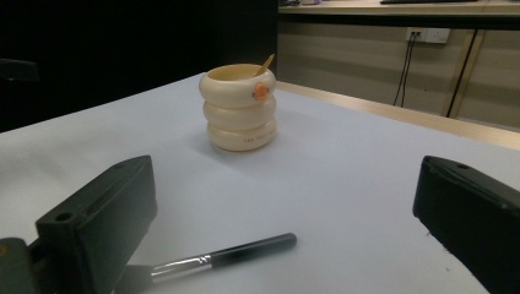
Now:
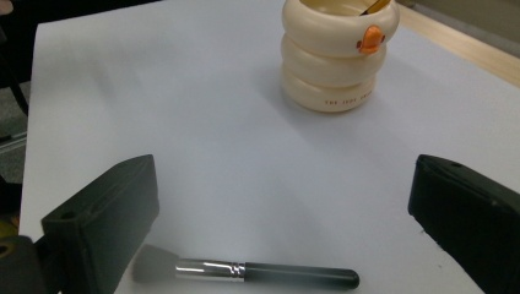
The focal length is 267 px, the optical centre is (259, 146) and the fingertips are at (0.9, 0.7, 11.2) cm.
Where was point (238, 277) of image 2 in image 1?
[207, 264]
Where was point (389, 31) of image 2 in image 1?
[271, 85]
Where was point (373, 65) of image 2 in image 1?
[269, 109]
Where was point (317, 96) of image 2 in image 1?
[237, 138]
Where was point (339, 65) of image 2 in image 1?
[246, 112]
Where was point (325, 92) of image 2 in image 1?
[242, 134]
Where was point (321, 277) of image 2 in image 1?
[269, 243]
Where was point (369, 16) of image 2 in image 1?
[255, 78]
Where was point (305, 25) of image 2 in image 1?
[217, 90]
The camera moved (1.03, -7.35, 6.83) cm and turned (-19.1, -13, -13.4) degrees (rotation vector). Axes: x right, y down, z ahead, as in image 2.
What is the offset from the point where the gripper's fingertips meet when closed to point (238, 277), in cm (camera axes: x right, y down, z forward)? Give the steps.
Match in image 1: (207, 264)
Lens distortion: small
Without the rotation = (207, 264) rotated by (19.1, 13, 13.4) degrees = (256, 160)
Parallax in y = 160 − 277 = -117 px
Pixels from centre = 160 − 146 = 14 px
Depth = (focal length × move down − pixels from centre × move ahead) ÷ parallax = (267 × (-7.35) − 14 × 6.83) ÷ (-117) = (-1962.45 − 95.62) ÷ (-117) = -2058.07 ÷ (-117) = 17.6 cm
Right of the camera = (x − centre x) × depth ÷ focal length = (238 − 259) × 17.6 ÷ 267 = -1.4 cm
Down from the camera = (y − centre y) × depth ÷ focal length = (277 − 146) × 17.6 ÷ 267 = 8.6 cm
From the fingertips = (right, down, depth) − fingertips = (-1.4, 8.6, 17.6) − (0.9, 0.7, 11.2) = (-2.3, 7.9, 6.4) cm
If I closed now, would that point be between the fingertips? no
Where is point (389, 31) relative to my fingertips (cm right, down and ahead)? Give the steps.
Match in image 1: (271, 85)
Lens distortion: small
Without the rotation = (271, 85) rotated by (19.1, 13, 13.4) degrees = (369, -12)
Parallax in y = -12 − 31 = -43 px
Pixels from centre = -12 − 146 = -158 px
Depth = (focal length × move down − pixels from centre × move ahead) ÷ parallax = (267 × (-7.35) − (-158) × 6.83) ÷ (-43) = (-1962.45 − (-1079.14)) ÷ (-43) = -883.31 ÷ (-43) = 20.5 cm
Right of the camera = (x − centre x) × depth ÷ focal length = (389 − 259) × 20.5 ÷ 267 = 10.0 cm
Down from the camera = (y − centre y) × depth ÷ focal length = (31 − 146) × 20.5 ÷ 267 = -8.8 cm
From the fingertips = (right, down, depth) − fingertips = (10.0, -8.8, 20.5) − (0.9, 0.7, 11.2) = (9.1, -9.5, 9.3) cm
If I closed now, would that point be between the fingertips? no
